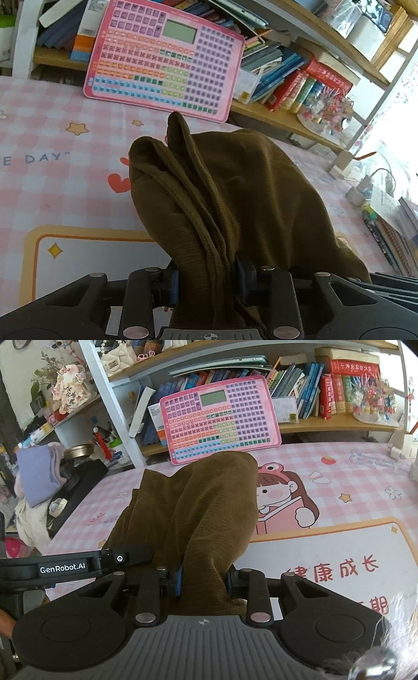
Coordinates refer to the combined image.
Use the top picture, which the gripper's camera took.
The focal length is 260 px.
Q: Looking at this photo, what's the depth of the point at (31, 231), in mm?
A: 194
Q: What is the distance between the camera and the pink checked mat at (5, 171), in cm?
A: 22.6
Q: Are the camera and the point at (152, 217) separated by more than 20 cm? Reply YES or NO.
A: NO
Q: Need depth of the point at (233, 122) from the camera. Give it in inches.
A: 26.1
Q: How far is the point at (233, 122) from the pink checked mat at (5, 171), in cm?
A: 54.1
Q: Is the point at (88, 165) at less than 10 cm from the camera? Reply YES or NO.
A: NO
